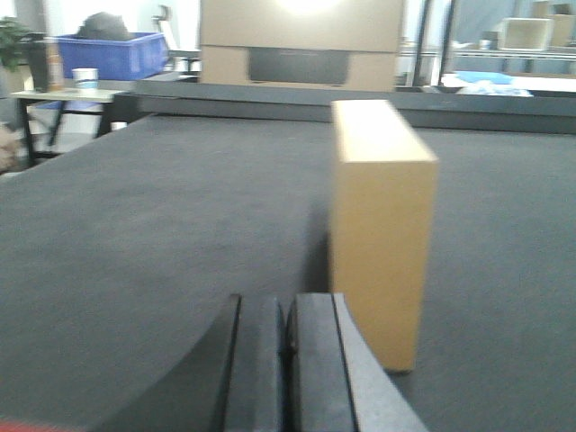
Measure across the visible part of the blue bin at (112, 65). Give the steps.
Real size ≈ 13.2 cm
Edge pixels: (111, 41), (113, 79)
Size in the image = √((113 - 111)² + (79 - 41)²) = 38 px
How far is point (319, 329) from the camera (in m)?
0.101
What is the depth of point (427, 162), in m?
0.253
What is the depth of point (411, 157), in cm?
25.6
